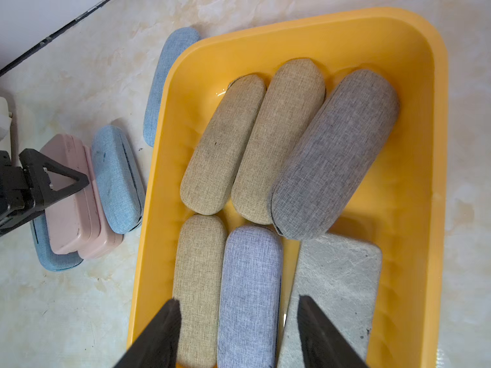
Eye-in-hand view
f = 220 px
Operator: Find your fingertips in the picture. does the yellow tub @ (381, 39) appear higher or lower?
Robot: higher
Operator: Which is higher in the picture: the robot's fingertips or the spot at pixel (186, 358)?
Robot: the robot's fingertips
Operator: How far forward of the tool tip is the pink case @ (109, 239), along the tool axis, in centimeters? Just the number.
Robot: 19.5
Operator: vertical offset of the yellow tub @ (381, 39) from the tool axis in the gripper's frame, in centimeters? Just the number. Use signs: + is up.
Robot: 11.1
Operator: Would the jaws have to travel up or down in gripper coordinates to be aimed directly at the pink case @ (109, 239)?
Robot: down
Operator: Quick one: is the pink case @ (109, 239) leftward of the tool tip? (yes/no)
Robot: yes
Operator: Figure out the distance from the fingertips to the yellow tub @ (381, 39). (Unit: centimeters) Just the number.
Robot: 23.0
